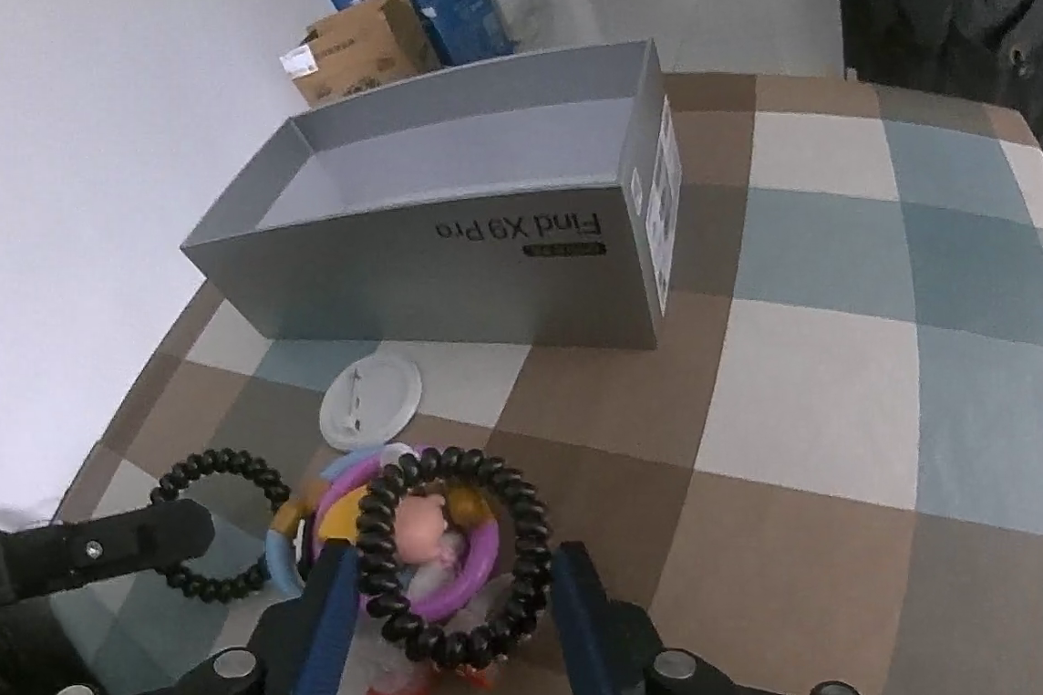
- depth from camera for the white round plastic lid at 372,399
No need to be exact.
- 0.20 m
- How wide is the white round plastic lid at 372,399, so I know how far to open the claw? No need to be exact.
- 0.04 m
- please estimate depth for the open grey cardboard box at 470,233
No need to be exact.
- 0.15 m
